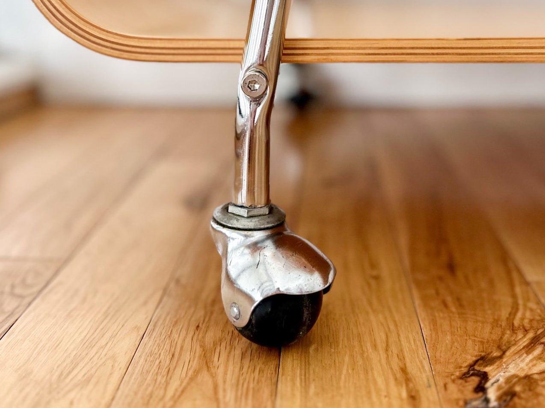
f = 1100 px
[INFO] the metal caster near (x=269, y=278)_width: 5.4 cm
